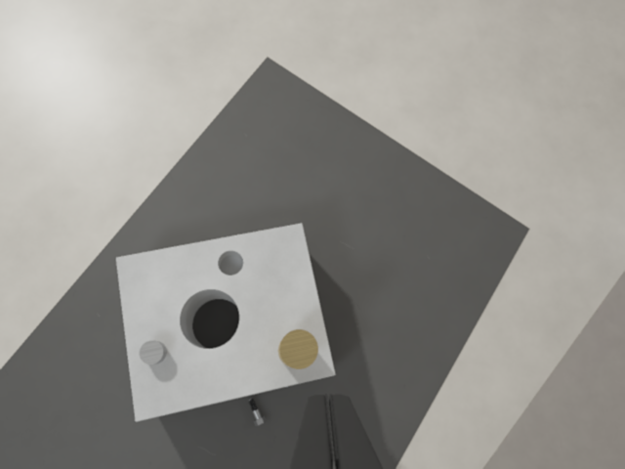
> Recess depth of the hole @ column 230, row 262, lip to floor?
17 millimetres.
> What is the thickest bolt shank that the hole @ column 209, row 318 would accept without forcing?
49 millimetres.
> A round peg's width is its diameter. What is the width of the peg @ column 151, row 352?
18 millimetres.
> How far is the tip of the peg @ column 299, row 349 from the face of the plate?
58 millimetres.
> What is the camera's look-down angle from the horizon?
74 degrees.
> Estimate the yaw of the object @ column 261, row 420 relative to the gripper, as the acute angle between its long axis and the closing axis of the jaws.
64 degrees.
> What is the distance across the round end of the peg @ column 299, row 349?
28 millimetres.
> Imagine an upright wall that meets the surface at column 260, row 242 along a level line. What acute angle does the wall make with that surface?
90 degrees.
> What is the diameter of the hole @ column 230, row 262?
22 millimetres.
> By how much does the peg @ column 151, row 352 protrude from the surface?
13 millimetres.
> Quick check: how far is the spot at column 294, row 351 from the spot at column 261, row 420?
132 millimetres.
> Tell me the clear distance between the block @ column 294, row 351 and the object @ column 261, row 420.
7 millimetres.
